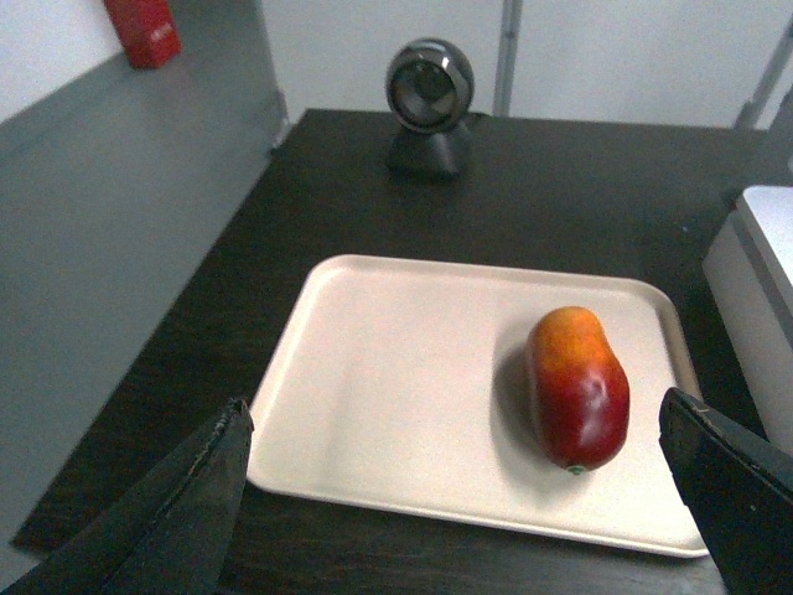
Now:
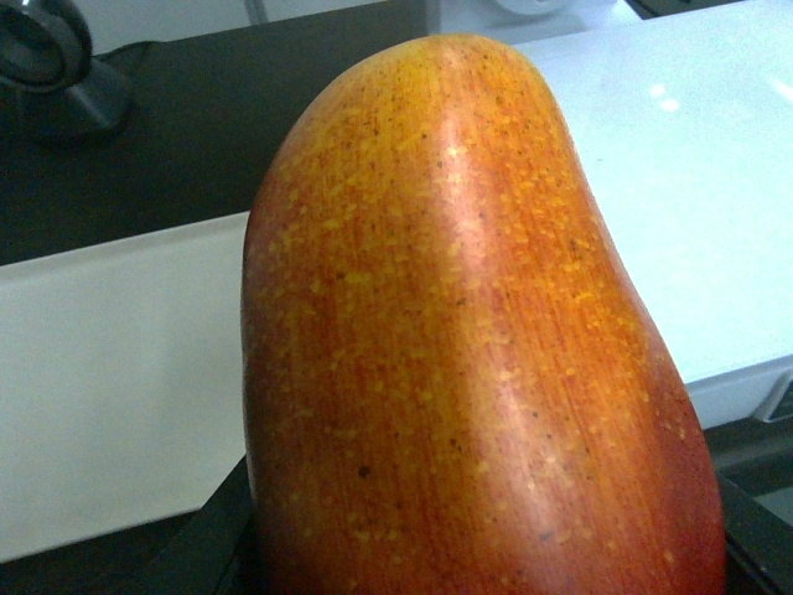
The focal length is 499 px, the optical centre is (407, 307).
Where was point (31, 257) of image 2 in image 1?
[376, 257]
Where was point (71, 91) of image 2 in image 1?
[436, 137]
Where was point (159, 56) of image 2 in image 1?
[490, 125]
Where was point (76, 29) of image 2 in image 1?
[470, 87]
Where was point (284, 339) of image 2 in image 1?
moved
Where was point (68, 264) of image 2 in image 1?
[409, 272]
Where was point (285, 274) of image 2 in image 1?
moved
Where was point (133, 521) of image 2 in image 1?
[460, 521]
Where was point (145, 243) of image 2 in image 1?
[479, 275]
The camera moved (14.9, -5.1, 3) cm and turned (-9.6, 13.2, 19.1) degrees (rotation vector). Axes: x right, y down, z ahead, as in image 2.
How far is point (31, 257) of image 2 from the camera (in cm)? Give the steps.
Match in image 1: (376, 257)
Lens distortion: small
Without the rotation = (376, 257) rotated by (9.6, -13.2, -19.1) degrees = (225, 201)
Disparity in x = 225 - 31 = 194 px
Pixels from centre = 225 - 407 = -182 px
Depth = (focal length * move right - pixels from centre * move ahead) / disparity = (499 * 14.9 - (-182) * 3) / 194 = (7435.1 - (-546)) / 194 = 7981.1 / 194 = 41.1 cm
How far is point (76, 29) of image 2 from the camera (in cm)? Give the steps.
Match in image 1: (470, 87)
Lens distortion: small
Without the rotation = (470, 87) rotated by (9.6, -13.2, -19.1) degrees = (258, -15)
Disparity in x = 258 - 76 = 182 px
Pixels from centre = 258 - 407 = -149 px
Depth = (focal length * move right - pixels from centre * move ahead) / disparity = (499 * 14.9 - (-149) * 3) / 182 = (7435.1 - (-447)) / 182 = 7882.1 / 182 = 43.3 cm
